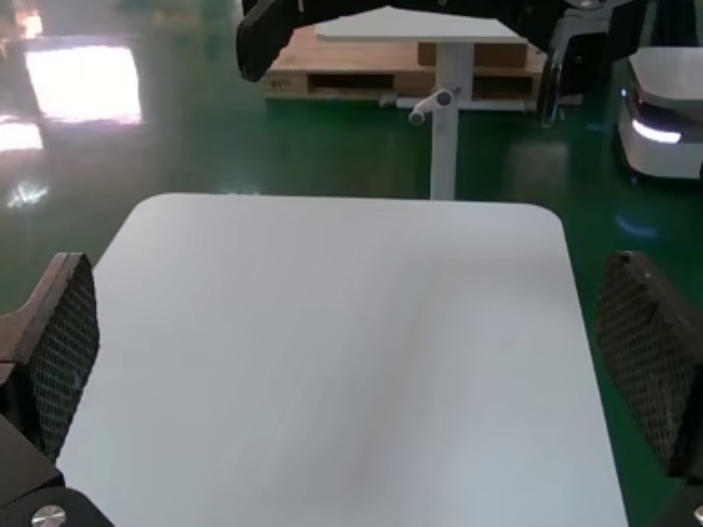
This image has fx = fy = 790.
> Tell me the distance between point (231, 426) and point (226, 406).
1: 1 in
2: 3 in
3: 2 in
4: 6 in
1: 1 in
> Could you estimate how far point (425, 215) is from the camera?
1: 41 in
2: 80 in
1: 41 in
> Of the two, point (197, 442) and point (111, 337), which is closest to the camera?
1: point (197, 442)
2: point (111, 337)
1: point (197, 442)
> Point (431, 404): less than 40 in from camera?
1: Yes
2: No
1: Yes
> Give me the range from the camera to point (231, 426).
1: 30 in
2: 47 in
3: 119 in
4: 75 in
1: 30 in
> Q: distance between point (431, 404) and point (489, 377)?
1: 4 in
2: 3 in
2: 3 in
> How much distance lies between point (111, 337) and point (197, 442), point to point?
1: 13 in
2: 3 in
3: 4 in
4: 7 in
4: 7 in
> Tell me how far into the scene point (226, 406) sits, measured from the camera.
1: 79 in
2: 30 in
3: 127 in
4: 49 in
2: 30 in
